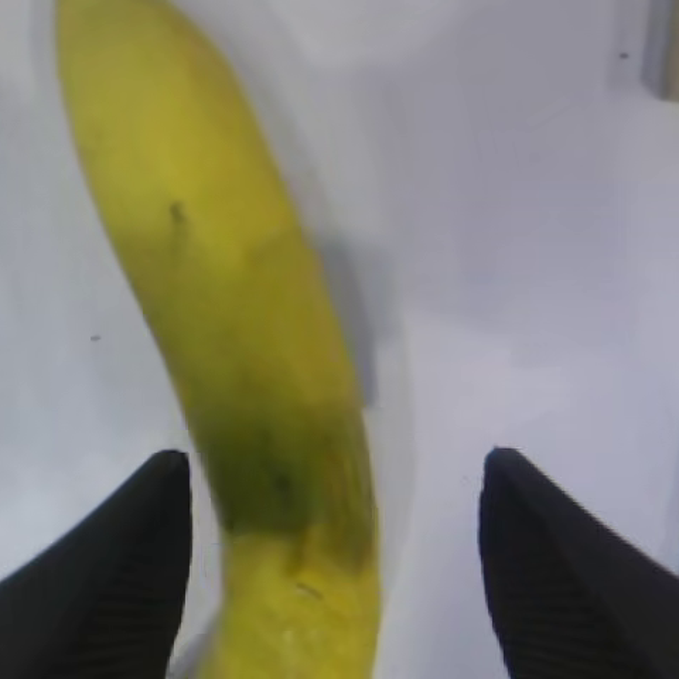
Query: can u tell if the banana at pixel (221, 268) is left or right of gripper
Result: Left.
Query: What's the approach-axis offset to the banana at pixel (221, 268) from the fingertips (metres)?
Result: 0.008 metres.
